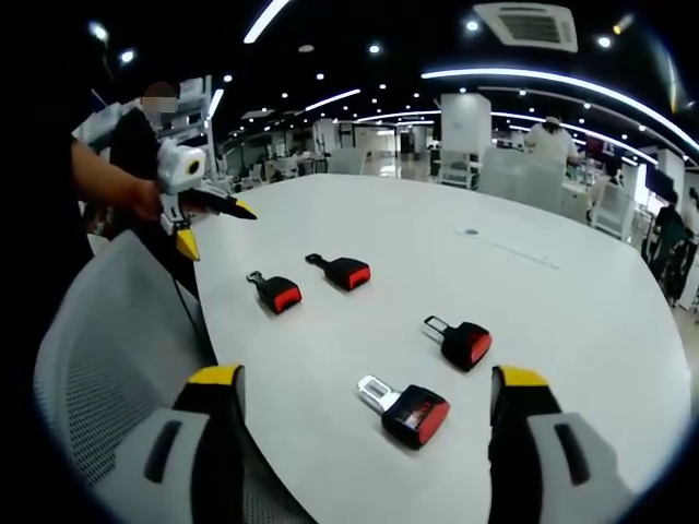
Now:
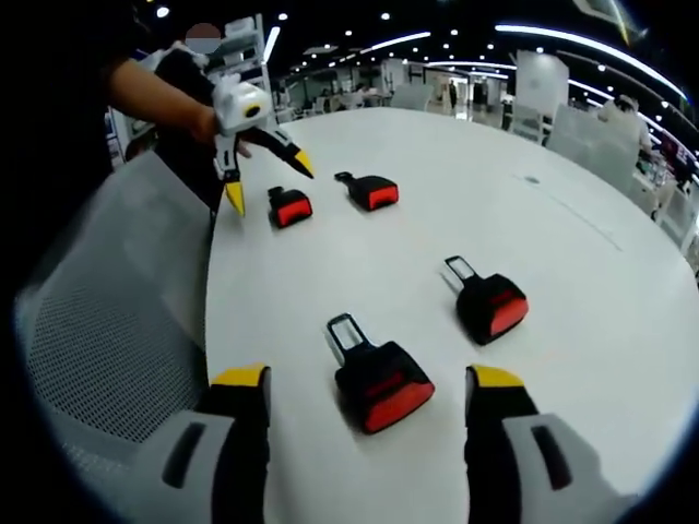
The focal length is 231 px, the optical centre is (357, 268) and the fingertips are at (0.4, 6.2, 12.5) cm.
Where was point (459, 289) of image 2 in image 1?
[440, 340]
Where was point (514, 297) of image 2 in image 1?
[481, 335]
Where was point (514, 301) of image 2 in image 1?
[482, 337]
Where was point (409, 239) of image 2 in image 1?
[389, 309]
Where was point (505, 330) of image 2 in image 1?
[479, 358]
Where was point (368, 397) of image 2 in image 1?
[410, 424]
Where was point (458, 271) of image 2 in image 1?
[435, 327]
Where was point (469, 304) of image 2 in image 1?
[450, 346]
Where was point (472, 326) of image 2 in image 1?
[456, 361]
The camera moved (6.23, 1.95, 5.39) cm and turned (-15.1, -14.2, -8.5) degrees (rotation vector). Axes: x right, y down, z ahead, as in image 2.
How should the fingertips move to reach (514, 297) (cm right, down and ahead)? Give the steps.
In image 1: (481, 335)
Lens distortion: too large to triangulate
Estimated depth ≈ 14.2 cm
Right of the camera ≈ 11.7 cm
Down from the camera ≈ 2.2 cm
Offset = (right, down, depth) - fingertips = (11.7, 2.2, 14.2) - (0.4, 6.2, 12.5) = (11.3, -4.0, 1.7) cm
Would the fingertips close on that exact spot? no
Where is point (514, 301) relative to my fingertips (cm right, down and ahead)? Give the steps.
In image 1: (482, 337)
Lens distortion: too large to triangulate
Estimated depth ≈ 14.1 cm
Right of the camera ≈ 11.7 cm
Down from the camera ≈ 2.5 cm
Offset = (right, down, depth) - fingertips = (11.7, 2.5, 14.1) - (0.4, 6.2, 12.5) = (11.3, -3.7, 1.6) cm
Would the fingertips close on that exact spot? no
